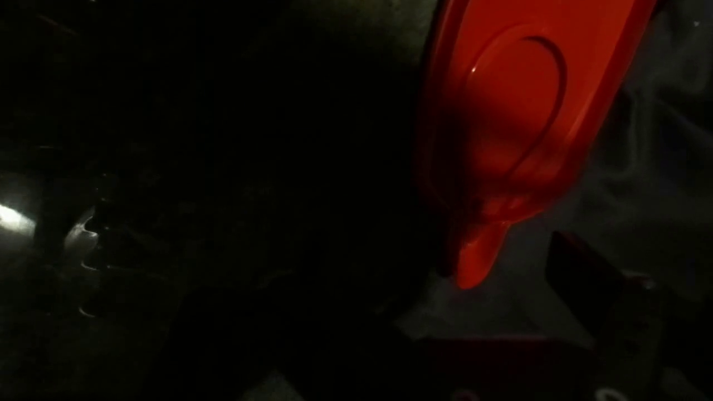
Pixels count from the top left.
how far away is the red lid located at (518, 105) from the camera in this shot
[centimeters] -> about 22.7 cm
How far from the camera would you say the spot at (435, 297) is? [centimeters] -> about 28.3 cm
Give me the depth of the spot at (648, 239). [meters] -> about 0.330 m
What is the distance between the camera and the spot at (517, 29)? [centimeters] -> about 20.0 cm
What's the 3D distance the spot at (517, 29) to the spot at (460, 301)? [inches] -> about 7.4 in
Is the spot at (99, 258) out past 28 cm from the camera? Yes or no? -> no
